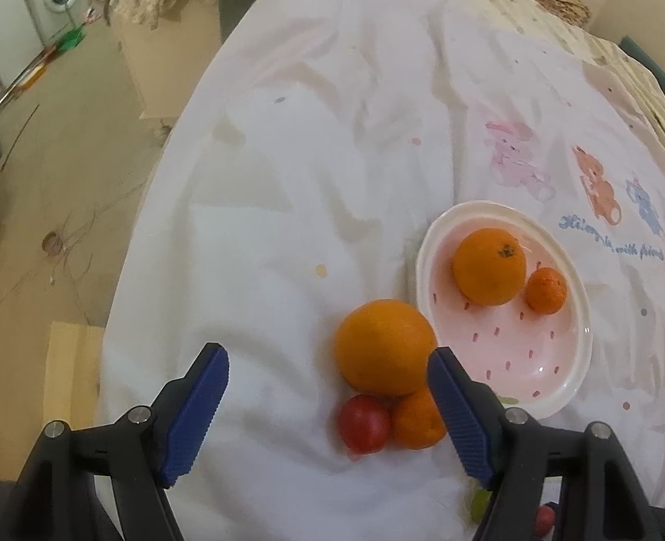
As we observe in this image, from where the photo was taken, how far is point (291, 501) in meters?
0.155

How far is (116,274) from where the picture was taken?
0.708 meters

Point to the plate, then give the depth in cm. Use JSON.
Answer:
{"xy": [578, 349], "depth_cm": 22.9}

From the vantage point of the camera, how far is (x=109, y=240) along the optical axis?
0.738 metres

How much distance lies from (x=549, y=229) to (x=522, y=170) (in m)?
0.083

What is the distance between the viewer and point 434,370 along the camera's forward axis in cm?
10.7

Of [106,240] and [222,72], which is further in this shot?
[106,240]

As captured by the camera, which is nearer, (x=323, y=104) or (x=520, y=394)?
(x=520, y=394)

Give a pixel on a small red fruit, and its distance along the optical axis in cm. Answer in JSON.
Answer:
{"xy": [362, 424], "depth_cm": 17.4}

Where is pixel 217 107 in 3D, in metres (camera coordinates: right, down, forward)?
(-0.111, -0.157, 0.270)

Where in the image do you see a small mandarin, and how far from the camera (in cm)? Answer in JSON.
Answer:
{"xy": [416, 418], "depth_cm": 17.8}

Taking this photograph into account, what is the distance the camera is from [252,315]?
0.196 meters

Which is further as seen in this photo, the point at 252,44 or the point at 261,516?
the point at 252,44

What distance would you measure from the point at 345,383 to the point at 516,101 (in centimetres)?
47.0

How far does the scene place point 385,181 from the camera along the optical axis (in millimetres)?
270

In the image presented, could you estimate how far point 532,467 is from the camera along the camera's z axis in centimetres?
5.3

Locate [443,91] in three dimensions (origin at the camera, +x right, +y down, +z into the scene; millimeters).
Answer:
(143, -229, 352)

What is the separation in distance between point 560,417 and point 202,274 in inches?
12.51

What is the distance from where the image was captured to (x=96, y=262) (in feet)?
2.323

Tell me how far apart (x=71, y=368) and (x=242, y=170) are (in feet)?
1.894

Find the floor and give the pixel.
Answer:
(37, 180)
